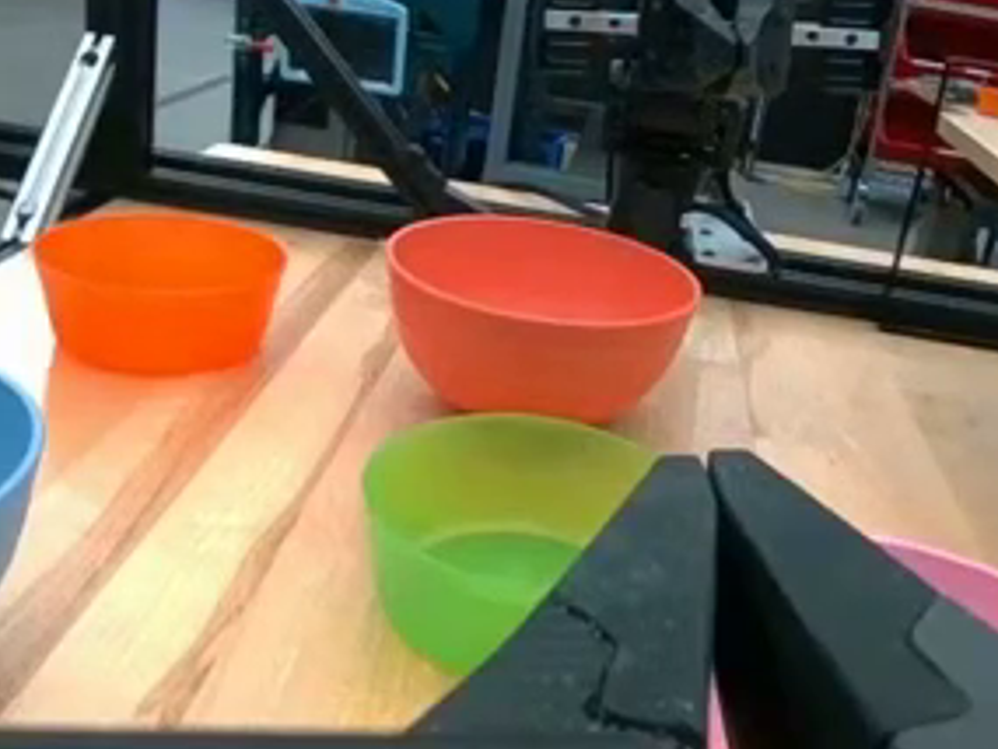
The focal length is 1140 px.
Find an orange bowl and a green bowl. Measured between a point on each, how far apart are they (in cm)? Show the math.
Orange bowl: pixel (499, 316), depth ≈ 45.7 cm
Green bowl: pixel (491, 488), depth ≈ 42.8 cm
Offset in the image plane ≈ 6.4 cm
Depth offset = 45.7 - 42.8 = 2.9 cm
Total distance = sqrt(offset in the image plane^2 + depth offset^2) = sqrt(6.4^2 + 2.9^2) = 7.0 cm
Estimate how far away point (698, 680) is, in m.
0.064
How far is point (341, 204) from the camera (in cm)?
74.5
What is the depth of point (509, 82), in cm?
277.0
